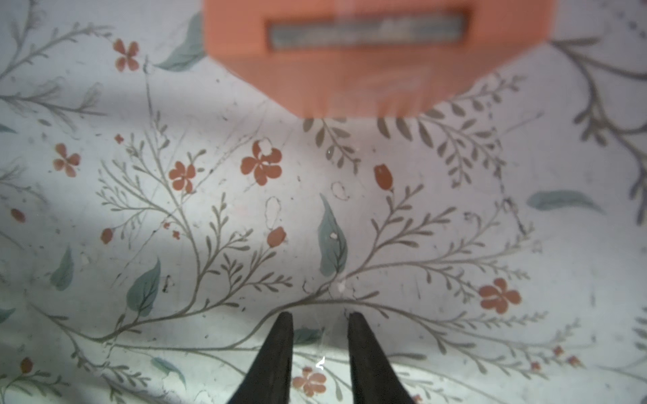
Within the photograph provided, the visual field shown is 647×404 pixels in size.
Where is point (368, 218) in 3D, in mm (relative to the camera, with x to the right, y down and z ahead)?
(19, 8, 90)

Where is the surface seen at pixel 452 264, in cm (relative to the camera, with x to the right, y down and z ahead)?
(5.2, 2.5, 8.9)

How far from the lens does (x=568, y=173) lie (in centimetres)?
7.9

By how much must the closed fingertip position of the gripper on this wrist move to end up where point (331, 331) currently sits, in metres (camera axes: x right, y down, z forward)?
(0.004, 0.005, 0.006)

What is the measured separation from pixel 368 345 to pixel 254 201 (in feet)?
0.22

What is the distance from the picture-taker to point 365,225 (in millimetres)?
91

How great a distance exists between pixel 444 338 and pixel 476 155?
0.07 m

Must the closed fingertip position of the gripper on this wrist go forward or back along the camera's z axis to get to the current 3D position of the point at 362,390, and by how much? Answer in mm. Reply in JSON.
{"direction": "back", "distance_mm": 27}

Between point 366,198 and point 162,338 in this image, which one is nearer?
point 366,198

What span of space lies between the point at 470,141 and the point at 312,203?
6.2 centimetres

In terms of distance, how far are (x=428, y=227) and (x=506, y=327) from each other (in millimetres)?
50

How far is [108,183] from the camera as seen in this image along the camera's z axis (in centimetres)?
10.3

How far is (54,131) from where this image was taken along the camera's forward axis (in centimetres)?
10.2

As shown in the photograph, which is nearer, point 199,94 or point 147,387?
point 199,94

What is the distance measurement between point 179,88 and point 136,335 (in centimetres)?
11.6

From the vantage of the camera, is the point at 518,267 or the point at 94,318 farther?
the point at 94,318

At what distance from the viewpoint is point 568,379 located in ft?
0.30

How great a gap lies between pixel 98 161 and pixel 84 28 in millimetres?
50

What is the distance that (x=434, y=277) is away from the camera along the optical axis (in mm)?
91

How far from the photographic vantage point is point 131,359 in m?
0.12

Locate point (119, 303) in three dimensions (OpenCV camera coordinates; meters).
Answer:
(-0.102, 0.050, 0.113)

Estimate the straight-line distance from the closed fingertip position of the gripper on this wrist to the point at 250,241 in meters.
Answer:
0.05

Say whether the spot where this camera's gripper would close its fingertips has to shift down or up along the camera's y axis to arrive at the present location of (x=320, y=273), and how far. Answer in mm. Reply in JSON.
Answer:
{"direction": "up", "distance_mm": 21}

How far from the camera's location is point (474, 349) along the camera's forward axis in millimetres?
94

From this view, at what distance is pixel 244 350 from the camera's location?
0.11 m
